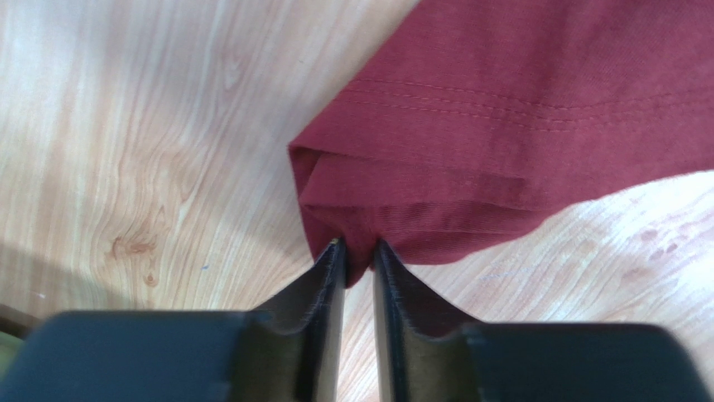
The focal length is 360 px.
In this image, the depth of pixel <502, 128> is roughly 5 inches.
In this image, the depth of pixel <650, 301> is roughly 6 inches.
In this image, the depth of pixel <340, 299> is roughly 4 inches.
In this image, the depth of pixel <264, 173> is roughly 6 inches.
In this image, the depth of pixel <134, 306> is roughly 7 inches.
In this image, the depth of pixel <125, 189> is roughly 6 inches.
From pixel <134, 306> to pixel <502, 128> it is 8 inches.
The distance separating pixel <340, 299> and pixel <125, 189> is roughly 4 inches.
